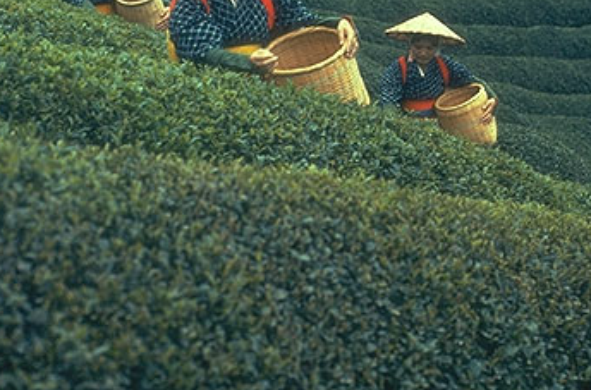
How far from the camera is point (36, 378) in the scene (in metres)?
3.53

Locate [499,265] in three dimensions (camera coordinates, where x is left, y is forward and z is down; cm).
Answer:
(-110, 533, 38)

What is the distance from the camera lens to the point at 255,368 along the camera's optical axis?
4054 millimetres

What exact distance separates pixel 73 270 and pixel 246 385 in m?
0.83

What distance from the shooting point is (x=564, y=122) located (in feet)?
58.9

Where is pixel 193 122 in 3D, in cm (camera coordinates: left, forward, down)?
(66, 634, -46)

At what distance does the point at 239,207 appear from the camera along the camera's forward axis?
4.73m

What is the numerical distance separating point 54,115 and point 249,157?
1.25 m

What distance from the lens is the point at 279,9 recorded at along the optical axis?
7.63 meters

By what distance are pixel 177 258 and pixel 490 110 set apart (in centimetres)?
570

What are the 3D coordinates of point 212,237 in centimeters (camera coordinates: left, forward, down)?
(37, 438, 19)

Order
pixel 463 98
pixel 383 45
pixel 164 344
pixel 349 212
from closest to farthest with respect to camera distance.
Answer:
pixel 164 344, pixel 349 212, pixel 463 98, pixel 383 45

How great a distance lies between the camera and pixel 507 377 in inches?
190

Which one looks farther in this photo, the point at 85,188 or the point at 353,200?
the point at 353,200

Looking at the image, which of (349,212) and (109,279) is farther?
(349,212)

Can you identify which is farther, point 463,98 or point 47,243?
point 463,98

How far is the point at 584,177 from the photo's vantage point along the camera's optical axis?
12241mm

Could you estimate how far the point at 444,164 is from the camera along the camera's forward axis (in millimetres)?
7481

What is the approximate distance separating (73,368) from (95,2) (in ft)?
28.9

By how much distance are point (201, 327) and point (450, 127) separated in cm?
569

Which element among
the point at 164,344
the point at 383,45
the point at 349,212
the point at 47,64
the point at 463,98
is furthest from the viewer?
the point at 383,45

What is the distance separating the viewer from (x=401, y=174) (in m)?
7.09

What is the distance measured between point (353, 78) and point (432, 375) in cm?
361
